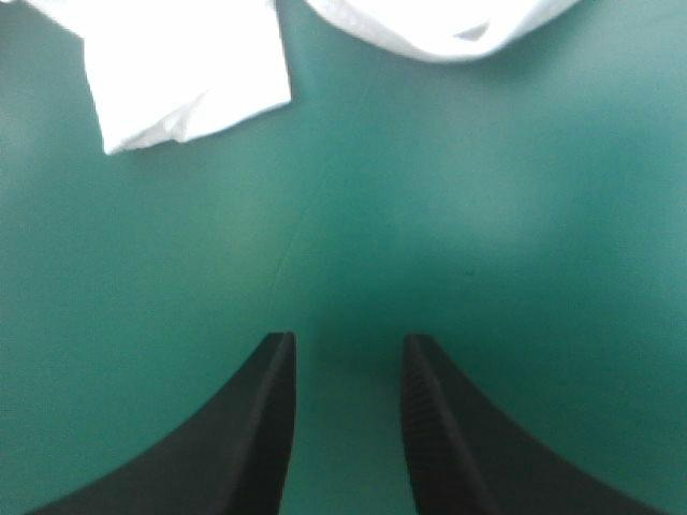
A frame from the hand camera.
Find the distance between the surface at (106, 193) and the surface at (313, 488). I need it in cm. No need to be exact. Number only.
11

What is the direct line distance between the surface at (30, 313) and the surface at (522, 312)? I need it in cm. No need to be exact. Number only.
17

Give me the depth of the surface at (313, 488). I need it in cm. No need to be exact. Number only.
15

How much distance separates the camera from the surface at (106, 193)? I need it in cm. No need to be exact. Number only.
17

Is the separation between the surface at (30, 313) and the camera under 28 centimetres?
yep

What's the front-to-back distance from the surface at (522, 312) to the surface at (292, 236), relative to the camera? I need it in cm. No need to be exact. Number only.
2

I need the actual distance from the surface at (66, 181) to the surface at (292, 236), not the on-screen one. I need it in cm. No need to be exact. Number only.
8

